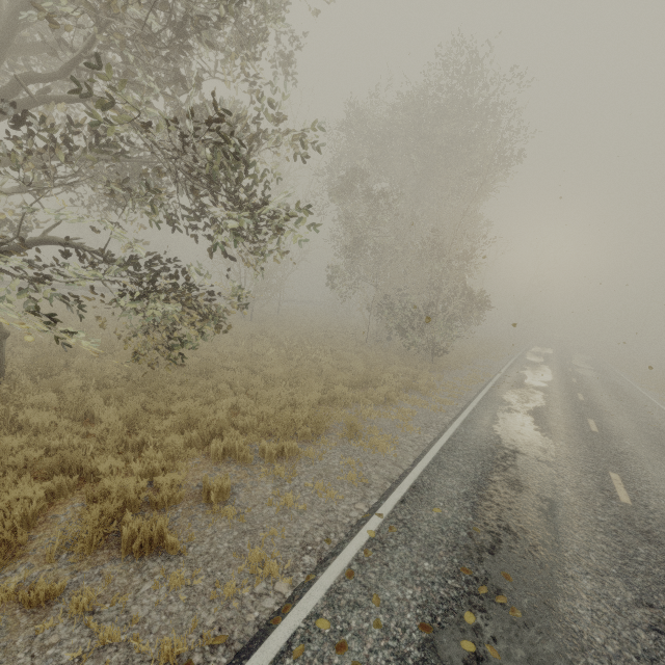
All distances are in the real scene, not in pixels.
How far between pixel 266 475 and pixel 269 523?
3.97 feet

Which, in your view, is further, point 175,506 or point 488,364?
point 488,364

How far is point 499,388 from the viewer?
1515 cm

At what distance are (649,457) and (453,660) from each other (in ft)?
31.9

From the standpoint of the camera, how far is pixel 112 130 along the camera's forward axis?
14.9 ft

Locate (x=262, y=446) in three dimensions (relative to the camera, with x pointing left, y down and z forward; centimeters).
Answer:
(143, 233, 680)

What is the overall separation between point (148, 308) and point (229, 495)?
435 centimetres

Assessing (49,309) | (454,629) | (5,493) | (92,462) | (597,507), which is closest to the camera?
(454,629)

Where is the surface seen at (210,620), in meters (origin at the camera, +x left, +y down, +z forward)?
(1.28, 3.02, 3.49)

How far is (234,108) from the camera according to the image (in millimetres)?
12109

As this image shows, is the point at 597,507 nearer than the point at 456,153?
Yes

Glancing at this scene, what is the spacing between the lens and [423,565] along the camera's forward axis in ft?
14.3

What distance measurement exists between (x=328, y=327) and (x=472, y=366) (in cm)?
1087

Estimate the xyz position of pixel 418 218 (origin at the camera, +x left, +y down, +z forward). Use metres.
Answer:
(-5.03, -6.68, 19.52)

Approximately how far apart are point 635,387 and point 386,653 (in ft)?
86.4

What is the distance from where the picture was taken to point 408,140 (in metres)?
18.4

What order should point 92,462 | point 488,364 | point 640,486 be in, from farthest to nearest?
1. point 488,364
2. point 640,486
3. point 92,462

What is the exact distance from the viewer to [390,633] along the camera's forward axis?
3424 millimetres

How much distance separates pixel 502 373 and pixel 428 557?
55.2 feet

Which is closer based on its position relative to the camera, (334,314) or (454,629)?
(454,629)

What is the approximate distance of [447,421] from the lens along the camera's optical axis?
10.4m

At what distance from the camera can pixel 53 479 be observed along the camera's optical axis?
5.07 m
